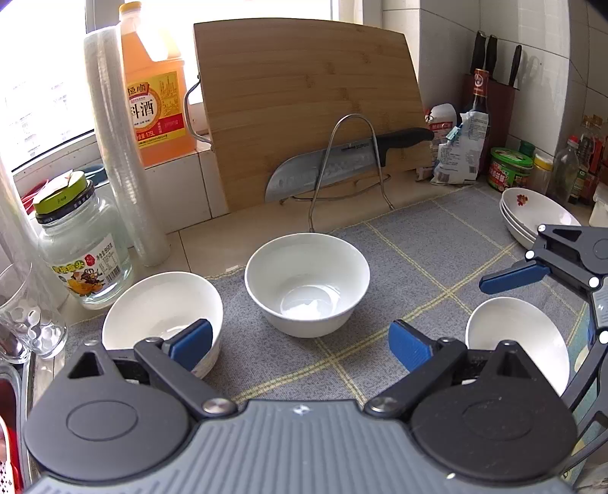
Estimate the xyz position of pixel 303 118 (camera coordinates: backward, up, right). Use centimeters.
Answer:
(-32.5, 17.1, 0.3)

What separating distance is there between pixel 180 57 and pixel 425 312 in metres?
0.42

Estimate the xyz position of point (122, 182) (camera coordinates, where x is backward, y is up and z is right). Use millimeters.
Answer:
(-263, 81, -199)

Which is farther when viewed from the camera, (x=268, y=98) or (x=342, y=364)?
(x=268, y=98)

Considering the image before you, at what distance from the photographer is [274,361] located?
0.746ft

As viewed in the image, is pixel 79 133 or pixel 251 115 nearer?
pixel 251 115

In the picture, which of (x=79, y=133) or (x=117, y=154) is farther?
(x=79, y=133)

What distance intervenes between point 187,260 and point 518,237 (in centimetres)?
46.6

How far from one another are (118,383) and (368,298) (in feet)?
0.83

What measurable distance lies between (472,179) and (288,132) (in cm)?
38.6

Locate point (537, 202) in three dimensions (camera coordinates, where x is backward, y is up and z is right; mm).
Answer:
(-376, 97, 435)

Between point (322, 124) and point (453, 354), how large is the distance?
1.069ft

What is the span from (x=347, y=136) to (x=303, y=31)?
0.545 ft

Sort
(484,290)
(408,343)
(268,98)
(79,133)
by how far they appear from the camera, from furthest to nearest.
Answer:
(79,133) → (268,98) → (484,290) → (408,343)

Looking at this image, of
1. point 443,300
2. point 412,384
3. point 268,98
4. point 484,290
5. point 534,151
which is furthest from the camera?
point 534,151

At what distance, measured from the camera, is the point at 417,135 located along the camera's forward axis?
0.38 m

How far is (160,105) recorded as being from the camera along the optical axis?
0.29 meters

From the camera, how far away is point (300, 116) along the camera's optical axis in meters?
0.32

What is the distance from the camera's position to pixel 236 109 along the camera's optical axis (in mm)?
291

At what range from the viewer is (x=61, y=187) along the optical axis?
20.2 cm

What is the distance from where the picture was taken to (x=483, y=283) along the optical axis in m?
0.18

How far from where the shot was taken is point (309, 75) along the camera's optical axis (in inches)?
12.40

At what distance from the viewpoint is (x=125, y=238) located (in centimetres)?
30.3
